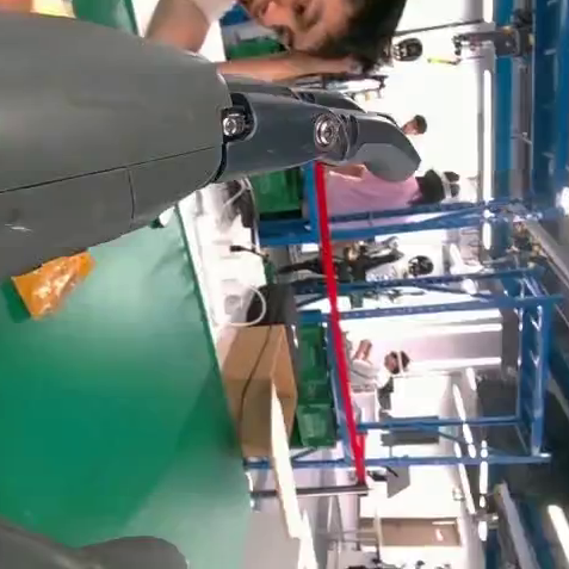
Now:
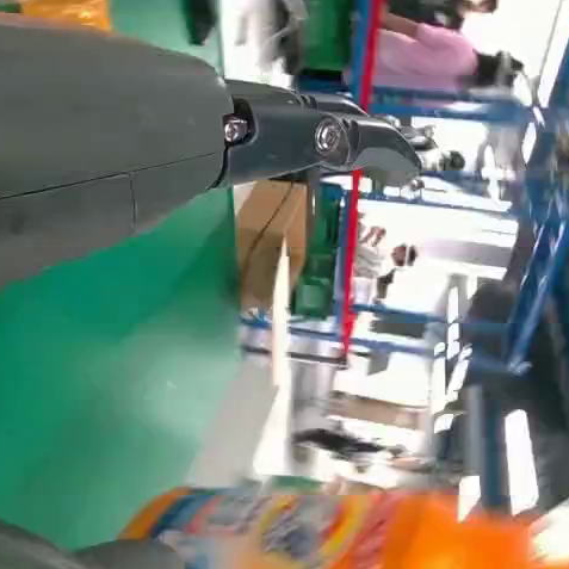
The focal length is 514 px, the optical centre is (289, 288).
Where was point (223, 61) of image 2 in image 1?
[186, 232]
